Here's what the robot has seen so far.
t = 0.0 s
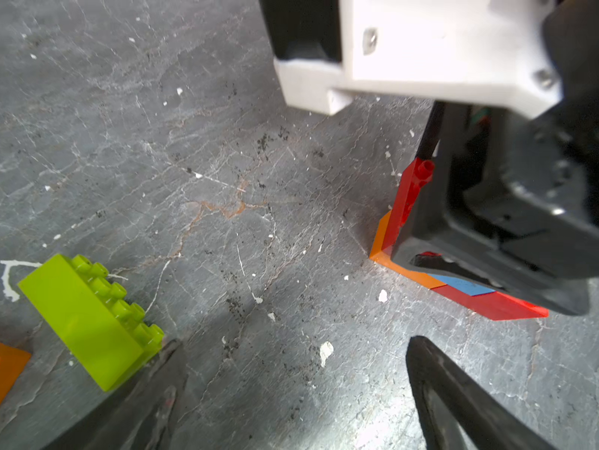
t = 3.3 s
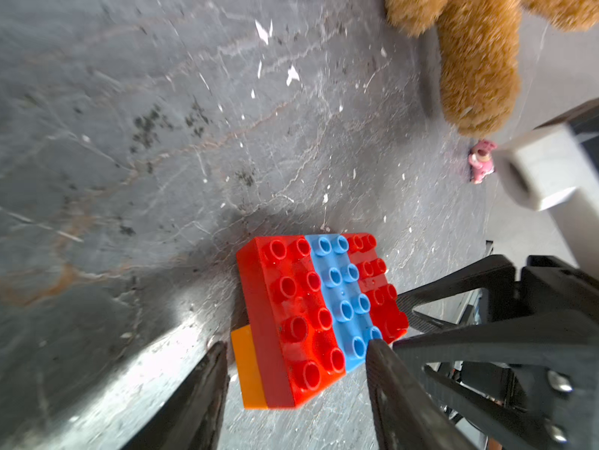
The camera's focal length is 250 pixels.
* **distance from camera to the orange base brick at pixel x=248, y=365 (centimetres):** 11.4
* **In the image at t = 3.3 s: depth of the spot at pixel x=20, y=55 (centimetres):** 7.0
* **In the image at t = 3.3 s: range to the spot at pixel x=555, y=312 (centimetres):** 10.2
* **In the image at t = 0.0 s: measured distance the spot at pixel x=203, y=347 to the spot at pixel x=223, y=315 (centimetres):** 1.9
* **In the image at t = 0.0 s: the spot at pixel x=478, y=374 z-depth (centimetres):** 16.7
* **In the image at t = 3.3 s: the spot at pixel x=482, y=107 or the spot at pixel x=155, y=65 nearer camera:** spot at pixel x=155, y=65
